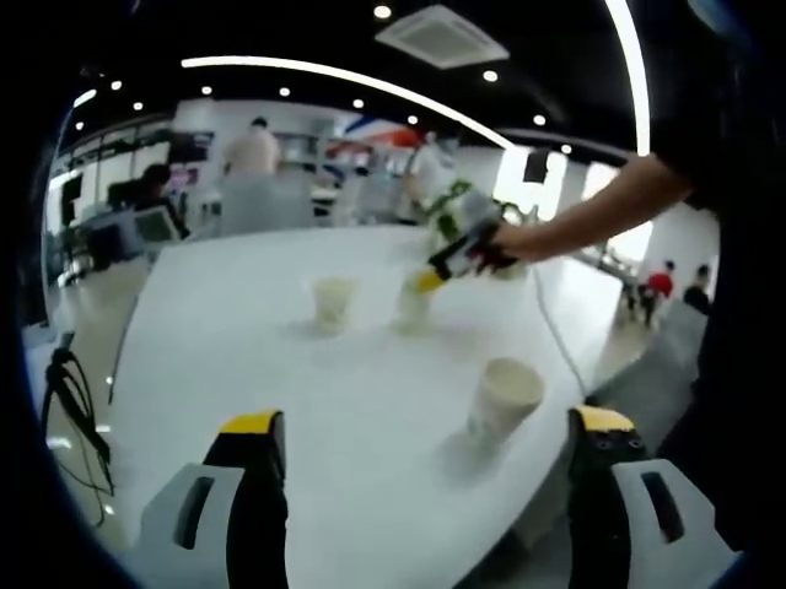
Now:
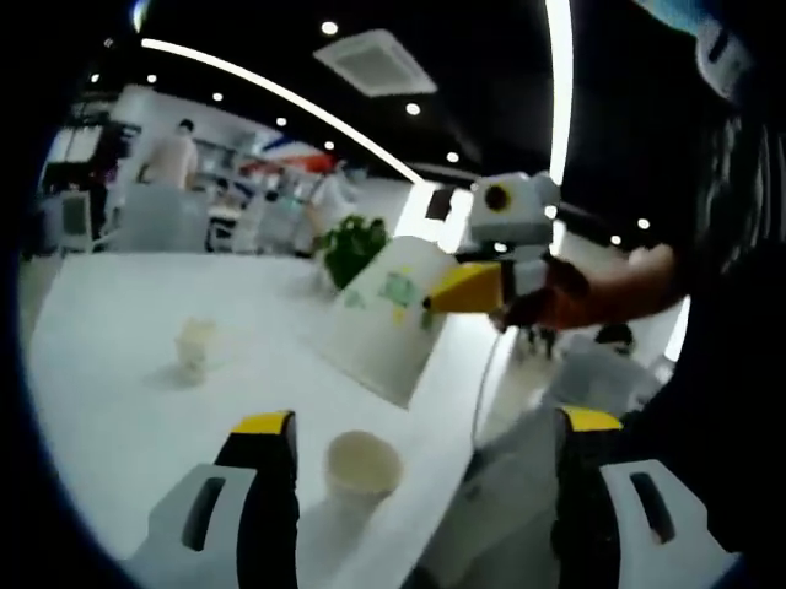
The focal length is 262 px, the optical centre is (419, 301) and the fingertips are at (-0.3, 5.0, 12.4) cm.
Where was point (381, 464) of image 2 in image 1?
[527, 381]
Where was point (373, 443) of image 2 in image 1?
[517, 365]
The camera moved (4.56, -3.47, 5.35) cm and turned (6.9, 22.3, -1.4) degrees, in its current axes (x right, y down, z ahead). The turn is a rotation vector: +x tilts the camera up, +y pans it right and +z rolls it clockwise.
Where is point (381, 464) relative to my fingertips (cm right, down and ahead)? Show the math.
Same point in image 1: (527, 381)
Lens distortion: too large to triangulate
Depth: about 21.0 cm
Right of the camera: about -3.6 cm
Down from the camera: about 15.3 cm
Offset = (right, down, depth) - fingertips = (-3.6, 15.3, 21.0) - (-0.3, 5.0, 12.4) = (-3.3, 10.3, 8.6) cm
Between the fingers? no
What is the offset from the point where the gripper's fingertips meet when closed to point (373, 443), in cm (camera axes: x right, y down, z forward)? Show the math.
Same point in image 1: (517, 365)
Lens distortion: too large to triangulate
Depth: about 22.8 cm
Right of the camera: about -4.5 cm
Down from the camera: about 13.9 cm
Offset = (right, down, depth) - fingertips = (-4.5, 13.9, 22.8) - (-0.3, 5.0, 12.4) = (-4.2, 8.9, 10.4) cm
Between the fingers? no
